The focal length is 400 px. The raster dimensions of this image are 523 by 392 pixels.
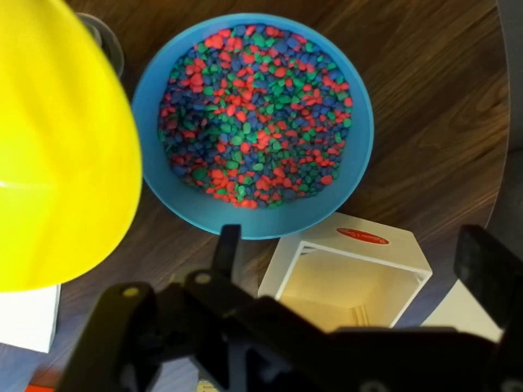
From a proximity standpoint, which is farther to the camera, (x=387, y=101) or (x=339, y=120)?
(x=387, y=101)

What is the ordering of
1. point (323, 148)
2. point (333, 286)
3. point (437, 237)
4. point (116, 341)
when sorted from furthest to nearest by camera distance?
point (333, 286)
point (437, 237)
point (323, 148)
point (116, 341)

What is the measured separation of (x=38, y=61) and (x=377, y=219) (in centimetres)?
32.1

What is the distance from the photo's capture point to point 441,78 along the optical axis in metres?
0.331

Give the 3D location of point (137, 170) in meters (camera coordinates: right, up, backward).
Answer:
(-0.054, 0.011, -0.178)

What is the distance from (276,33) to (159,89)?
93 mm

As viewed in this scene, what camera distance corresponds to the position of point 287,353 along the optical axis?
8.0 cm

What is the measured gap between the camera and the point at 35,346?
0.504 meters

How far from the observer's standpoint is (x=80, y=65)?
0.699 feet

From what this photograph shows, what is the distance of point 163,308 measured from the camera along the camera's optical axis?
11.1 cm

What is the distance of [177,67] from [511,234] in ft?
3.226

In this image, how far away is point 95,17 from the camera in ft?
1.017

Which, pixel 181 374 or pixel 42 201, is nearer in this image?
pixel 42 201

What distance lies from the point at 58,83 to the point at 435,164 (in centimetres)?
31.7

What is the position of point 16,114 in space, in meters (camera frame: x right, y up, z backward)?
(-0.138, 0.046, -0.231)

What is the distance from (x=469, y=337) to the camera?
93mm

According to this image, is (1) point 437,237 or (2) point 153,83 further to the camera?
(1) point 437,237

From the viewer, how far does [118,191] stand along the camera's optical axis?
0.209 meters

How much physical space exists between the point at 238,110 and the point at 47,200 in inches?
5.68

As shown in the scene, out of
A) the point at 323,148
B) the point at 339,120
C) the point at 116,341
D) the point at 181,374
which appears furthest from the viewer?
the point at 181,374

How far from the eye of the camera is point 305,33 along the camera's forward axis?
25.6 centimetres

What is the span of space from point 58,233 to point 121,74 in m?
0.156

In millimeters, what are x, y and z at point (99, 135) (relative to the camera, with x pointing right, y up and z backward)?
(-94, 35, -236)
